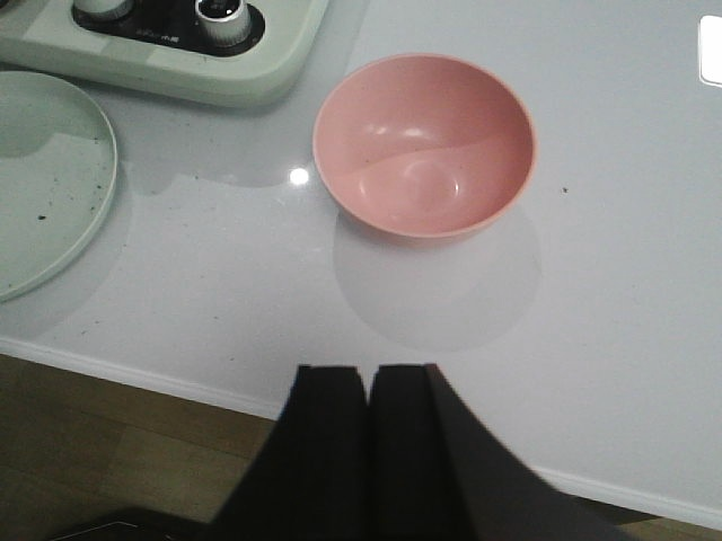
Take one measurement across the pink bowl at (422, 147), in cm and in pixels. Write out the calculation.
Physical size ~ 13.4 cm
Edges: (314, 146), (534, 146)
Apparent size = 534 - 314 = 220 px
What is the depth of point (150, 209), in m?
0.384
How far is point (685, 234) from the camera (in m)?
0.374
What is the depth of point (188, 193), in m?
0.390
